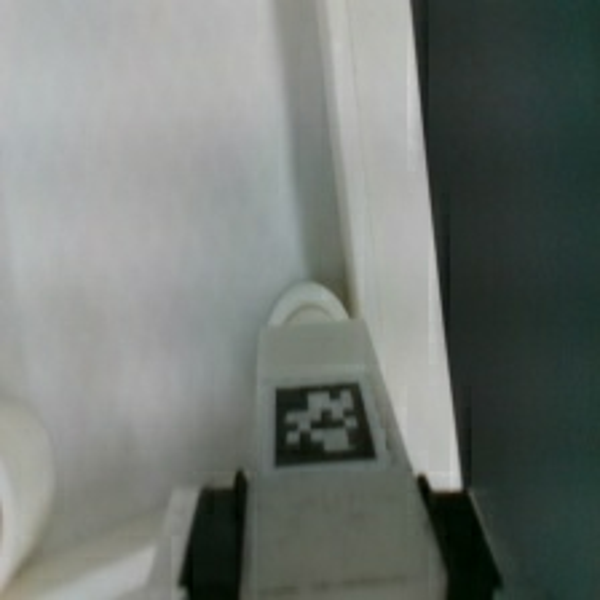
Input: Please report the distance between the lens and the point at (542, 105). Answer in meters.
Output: about 0.170 m
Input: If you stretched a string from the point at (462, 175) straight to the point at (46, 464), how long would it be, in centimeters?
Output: about 17.0 cm
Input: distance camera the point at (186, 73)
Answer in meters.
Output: about 0.160 m
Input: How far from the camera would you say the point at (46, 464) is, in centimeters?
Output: about 15.6 cm
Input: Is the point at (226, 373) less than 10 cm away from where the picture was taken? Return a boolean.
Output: false
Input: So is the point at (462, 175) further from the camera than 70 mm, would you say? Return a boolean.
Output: true
